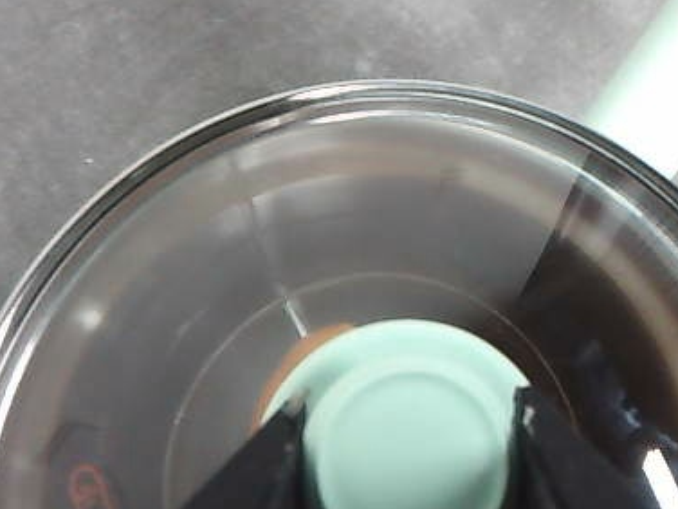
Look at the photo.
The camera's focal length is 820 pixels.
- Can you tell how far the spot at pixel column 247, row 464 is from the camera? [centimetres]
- The camera is 10.1 cm from the spot at pixel column 247, row 464.
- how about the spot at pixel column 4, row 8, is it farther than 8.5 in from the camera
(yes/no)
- yes
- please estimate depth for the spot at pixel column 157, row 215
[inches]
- Looks like 7.0 in.
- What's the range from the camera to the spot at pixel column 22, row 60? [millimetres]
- 351 mm, roughly.
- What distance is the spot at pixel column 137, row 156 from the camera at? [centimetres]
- I'd estimate 33.8 cm.
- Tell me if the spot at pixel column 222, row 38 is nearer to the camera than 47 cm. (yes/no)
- yes
